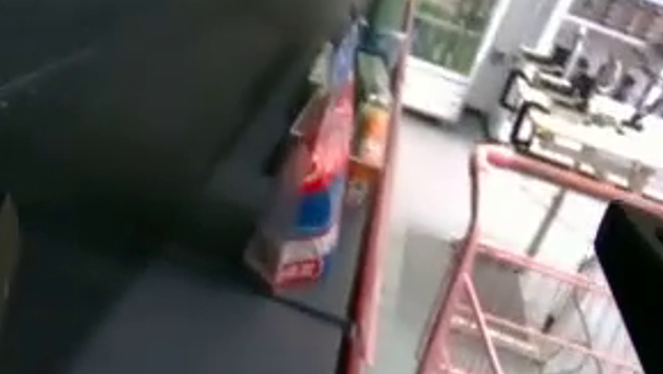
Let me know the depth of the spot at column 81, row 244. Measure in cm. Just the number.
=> 46.9
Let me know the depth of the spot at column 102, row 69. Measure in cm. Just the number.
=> 71.9
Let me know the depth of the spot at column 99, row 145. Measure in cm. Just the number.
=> 61.2
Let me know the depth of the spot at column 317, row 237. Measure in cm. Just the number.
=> 51.2
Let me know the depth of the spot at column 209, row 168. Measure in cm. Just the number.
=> 65.2
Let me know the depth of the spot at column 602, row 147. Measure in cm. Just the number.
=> 229.9
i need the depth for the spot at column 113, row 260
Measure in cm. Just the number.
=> 46.4
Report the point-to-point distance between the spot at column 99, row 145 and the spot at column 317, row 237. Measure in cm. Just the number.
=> 21.9
